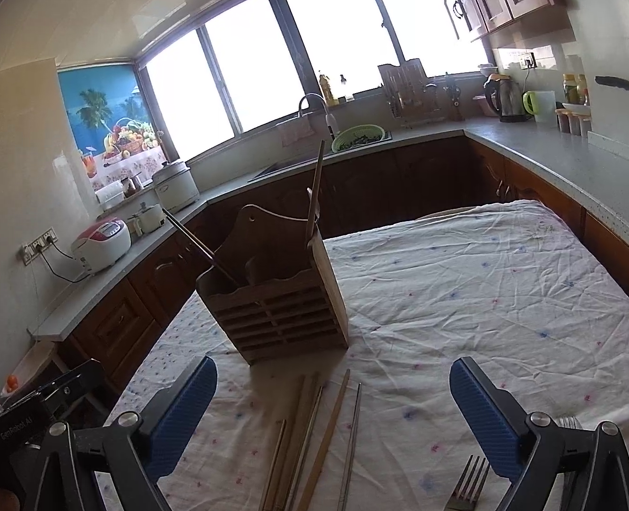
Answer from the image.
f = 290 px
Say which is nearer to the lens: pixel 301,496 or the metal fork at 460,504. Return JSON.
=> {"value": "metal fork at 460,504"}
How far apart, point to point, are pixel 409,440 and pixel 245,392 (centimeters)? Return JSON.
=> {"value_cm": 20.4}
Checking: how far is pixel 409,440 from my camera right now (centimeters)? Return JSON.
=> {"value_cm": 20.6}
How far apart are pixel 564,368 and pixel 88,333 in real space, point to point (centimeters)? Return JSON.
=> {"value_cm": 123.1}
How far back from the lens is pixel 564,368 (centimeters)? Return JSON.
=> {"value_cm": 18.7}
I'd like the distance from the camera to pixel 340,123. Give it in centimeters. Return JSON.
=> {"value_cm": 172.3}
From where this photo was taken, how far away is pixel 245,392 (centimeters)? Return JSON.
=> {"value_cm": 32.2}
